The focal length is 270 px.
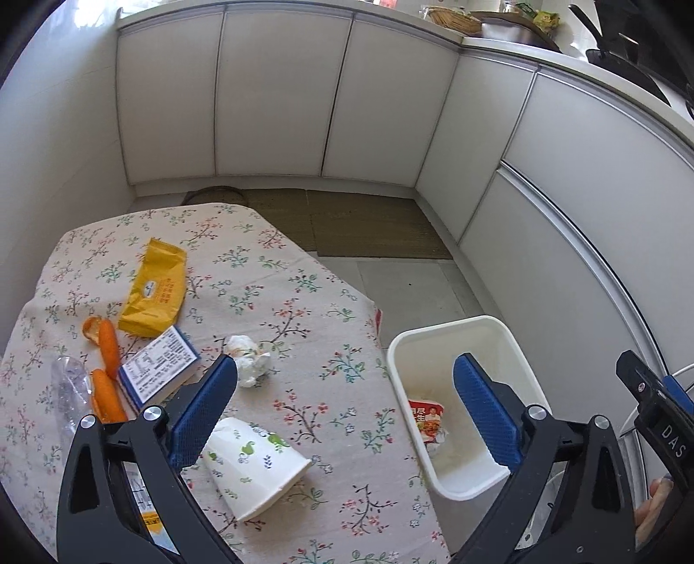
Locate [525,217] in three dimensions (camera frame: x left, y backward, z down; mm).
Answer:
(-441, -540, -163)

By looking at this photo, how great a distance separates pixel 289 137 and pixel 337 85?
248 mm

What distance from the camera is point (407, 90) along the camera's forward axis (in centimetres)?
73.6

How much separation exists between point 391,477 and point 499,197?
69.8 cm

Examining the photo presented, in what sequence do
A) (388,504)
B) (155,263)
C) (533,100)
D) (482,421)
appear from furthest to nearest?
(533,100) → (155,263) → (388,504) → (482,421)

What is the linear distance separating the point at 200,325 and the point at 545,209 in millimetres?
694

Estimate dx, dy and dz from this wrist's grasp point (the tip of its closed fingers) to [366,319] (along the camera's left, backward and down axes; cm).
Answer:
(-2.5, -20.7, 1.1)

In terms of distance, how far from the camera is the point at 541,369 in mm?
487

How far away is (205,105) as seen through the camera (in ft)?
2.100

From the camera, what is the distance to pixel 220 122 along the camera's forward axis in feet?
2.305

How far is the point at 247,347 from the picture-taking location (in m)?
0.249

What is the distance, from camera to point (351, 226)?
2.995 ft

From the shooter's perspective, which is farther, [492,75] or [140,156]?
[140,156]

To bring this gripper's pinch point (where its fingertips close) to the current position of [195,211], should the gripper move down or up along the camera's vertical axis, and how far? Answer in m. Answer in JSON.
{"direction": "up", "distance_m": 0.160}

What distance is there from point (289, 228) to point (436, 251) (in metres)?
0.516

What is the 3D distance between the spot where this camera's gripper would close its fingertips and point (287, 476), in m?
0.125

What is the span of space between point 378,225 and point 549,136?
657 millimetres

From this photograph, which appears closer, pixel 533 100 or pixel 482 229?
pixel 533 100

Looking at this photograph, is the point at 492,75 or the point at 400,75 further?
the point at 400,75

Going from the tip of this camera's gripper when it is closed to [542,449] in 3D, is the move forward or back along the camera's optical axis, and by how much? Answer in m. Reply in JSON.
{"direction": "back", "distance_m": 0.084}

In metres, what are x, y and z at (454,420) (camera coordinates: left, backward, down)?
(-0.212, -0.445, 0.269)

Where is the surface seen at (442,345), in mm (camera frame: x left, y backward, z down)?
(-140, -366, 91)

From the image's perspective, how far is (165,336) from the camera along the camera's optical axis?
0.776ft

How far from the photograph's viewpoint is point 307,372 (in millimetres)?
270

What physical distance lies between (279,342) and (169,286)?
0.158 meters

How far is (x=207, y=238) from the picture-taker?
1.213 ft

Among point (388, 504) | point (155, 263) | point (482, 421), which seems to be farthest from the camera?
point (155, 263)
